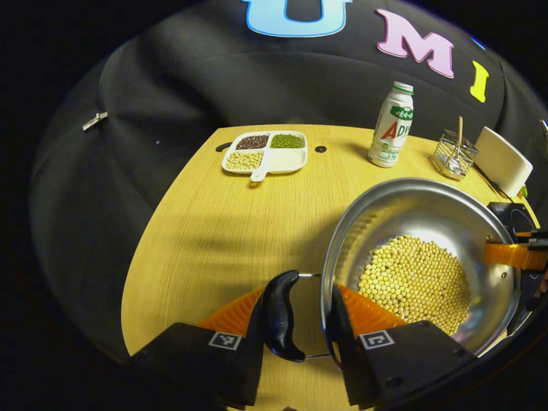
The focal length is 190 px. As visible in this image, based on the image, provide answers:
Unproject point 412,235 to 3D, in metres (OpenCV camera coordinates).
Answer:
(0.184, 0.045, 0.191)

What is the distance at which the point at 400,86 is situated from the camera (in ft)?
0.61

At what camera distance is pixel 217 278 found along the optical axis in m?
0.19

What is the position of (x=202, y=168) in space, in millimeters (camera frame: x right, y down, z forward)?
(-151, -88, 355)

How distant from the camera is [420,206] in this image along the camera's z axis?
178 millimetres

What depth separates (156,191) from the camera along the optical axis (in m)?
0.59

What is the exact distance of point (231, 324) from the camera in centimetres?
8.1

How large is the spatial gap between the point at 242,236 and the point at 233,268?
0.05m

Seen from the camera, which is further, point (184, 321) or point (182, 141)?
point (182, 141)

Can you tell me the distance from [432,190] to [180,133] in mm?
673

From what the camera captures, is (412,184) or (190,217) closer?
(412,184)

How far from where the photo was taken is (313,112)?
1.627 ft

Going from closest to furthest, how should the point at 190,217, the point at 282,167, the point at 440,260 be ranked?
the point at 440,260 → the point at 190,217 → the point at 282,167

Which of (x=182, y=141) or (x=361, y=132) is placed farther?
(x=182, y=141)

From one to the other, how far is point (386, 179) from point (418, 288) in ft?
0.74

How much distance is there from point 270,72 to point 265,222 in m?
0.48

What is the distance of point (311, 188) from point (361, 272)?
6.49 inches

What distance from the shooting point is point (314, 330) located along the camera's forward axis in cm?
13.8

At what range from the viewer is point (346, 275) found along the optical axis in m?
0.16

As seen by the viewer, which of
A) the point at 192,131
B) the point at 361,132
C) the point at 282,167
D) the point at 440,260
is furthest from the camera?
the point at 192,131

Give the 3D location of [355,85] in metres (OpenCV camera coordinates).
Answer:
(0.235, -0.427, 0.408)

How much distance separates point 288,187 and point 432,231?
235mm

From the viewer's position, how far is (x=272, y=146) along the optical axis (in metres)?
0.36
